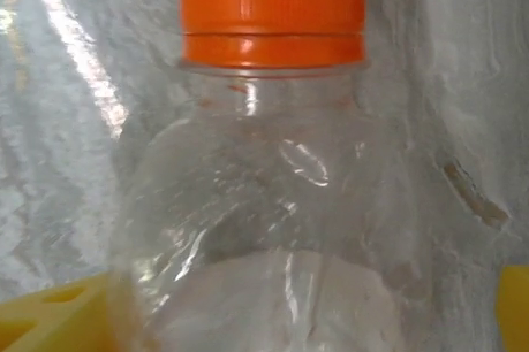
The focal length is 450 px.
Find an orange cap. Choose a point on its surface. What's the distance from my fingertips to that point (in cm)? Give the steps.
Where the fingertips would meet: at (315, 290), depth ≈ 9.3 cm
Orange cap: at (272, 5), depth ≈ 6.5 cm
Forward = object depth − fingertip depth = 6.5 − 9.3 = -2.8 cm
Right of the fingertips ≈ -0.7 cm
Down from the fingertips ≈ -5.2 cm
Distance = √(forward² + right² + down²) = √((-2.8)² + (-0.7)² + (-5.2)²) = 5.9 cm
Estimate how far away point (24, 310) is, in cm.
7.3
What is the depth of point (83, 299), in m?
0.077
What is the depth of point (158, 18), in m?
0.100
